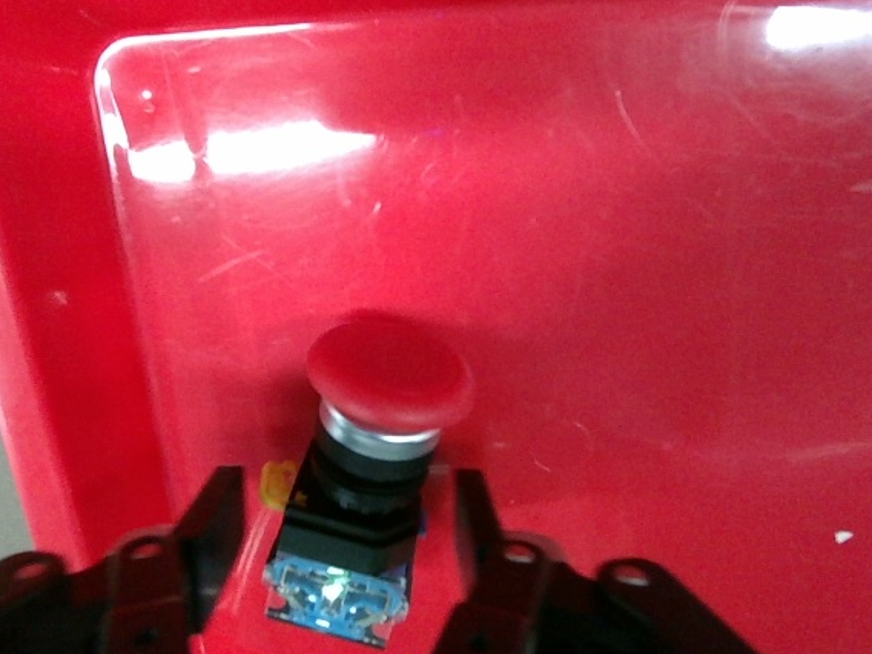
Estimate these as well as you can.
Horizontal move in the image needed to bring the red tray at x=570, y=143 to the red button: left.
Toward the red button, the red tray at x=570, y=143 must move in the image in this vertical direction: down.
